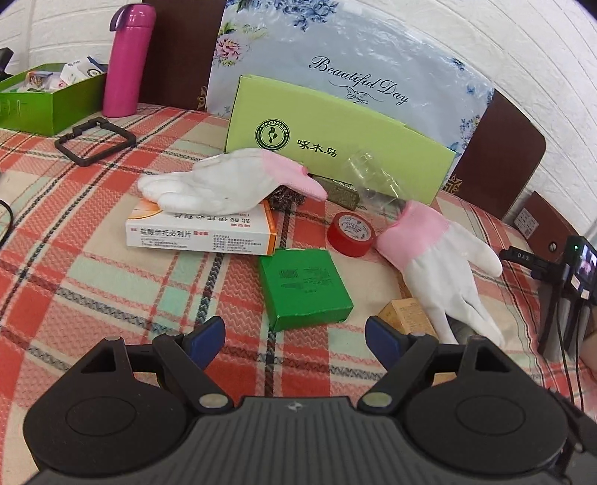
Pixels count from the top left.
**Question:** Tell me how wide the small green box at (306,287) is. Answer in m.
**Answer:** Roughly 0.06 m

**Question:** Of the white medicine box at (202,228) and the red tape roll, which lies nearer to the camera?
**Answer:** The white medicine box

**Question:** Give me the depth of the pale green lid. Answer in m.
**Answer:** Roughly 0.29 m

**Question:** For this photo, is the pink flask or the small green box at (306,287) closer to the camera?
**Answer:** The small green box

